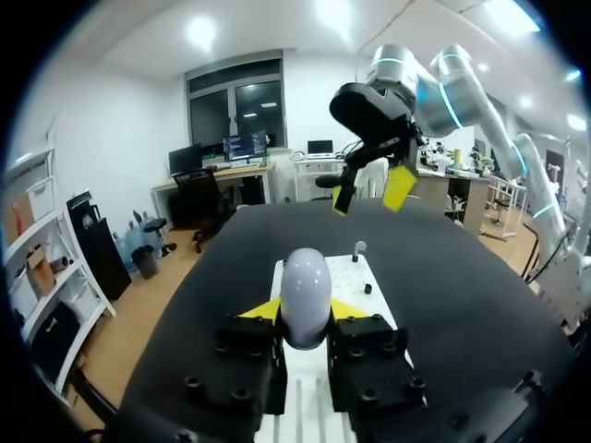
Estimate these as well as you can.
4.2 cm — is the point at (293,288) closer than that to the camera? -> Nope.
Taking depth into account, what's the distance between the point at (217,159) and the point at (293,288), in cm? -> They're about 301 cm apart.
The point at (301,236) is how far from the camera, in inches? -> The depth is 17 in.
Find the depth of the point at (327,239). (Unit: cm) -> That's 42 cm.
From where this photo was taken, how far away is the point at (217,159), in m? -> Its depth is about 2.59 m.
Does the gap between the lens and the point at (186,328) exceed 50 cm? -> Nope.
